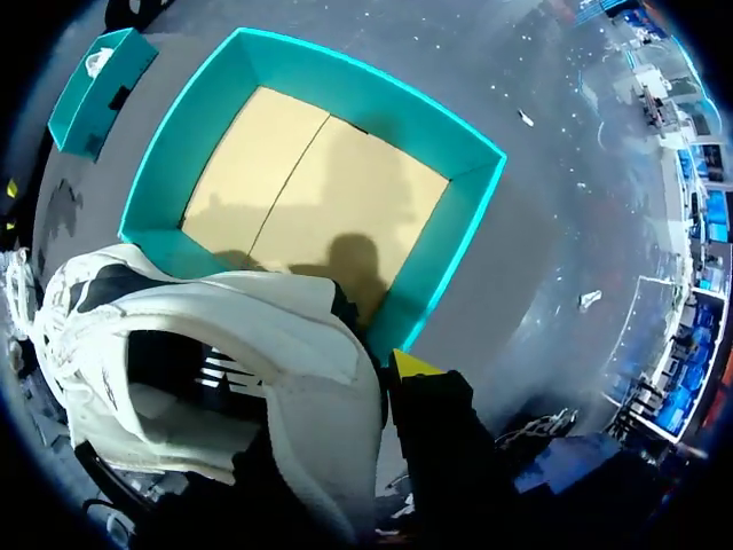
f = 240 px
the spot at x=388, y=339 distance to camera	0.27m
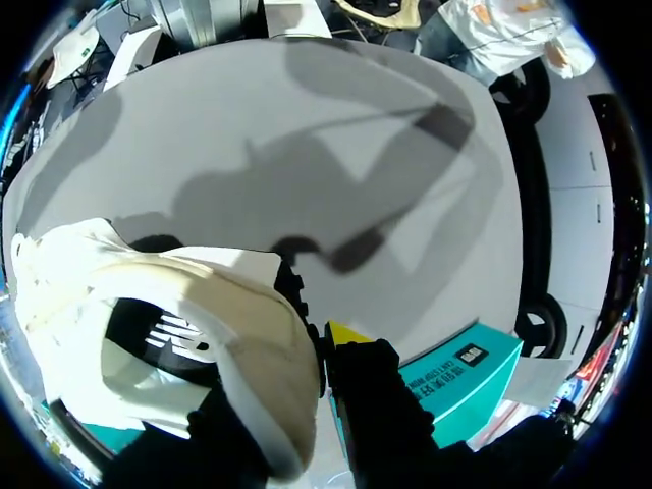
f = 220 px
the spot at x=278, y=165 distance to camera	0.26m
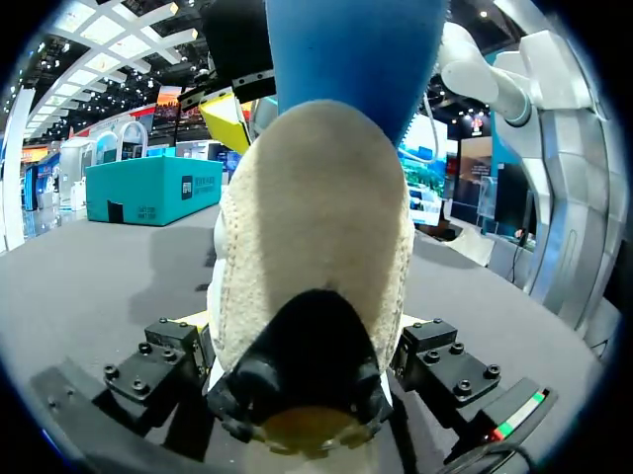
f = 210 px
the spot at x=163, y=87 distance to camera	3.68m
